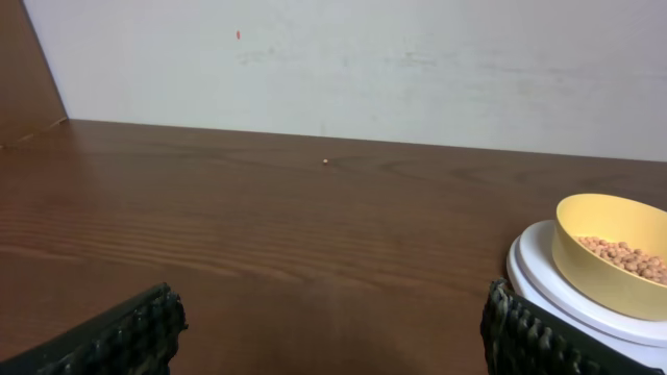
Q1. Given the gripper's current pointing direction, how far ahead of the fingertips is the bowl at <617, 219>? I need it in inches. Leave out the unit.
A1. 7.7

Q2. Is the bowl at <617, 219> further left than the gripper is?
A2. No.

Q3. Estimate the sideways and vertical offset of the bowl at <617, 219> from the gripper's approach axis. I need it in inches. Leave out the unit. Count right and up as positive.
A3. 10.3, -3.6

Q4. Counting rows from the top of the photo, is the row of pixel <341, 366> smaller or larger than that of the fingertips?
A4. Larger.

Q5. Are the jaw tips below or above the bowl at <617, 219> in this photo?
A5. Below.

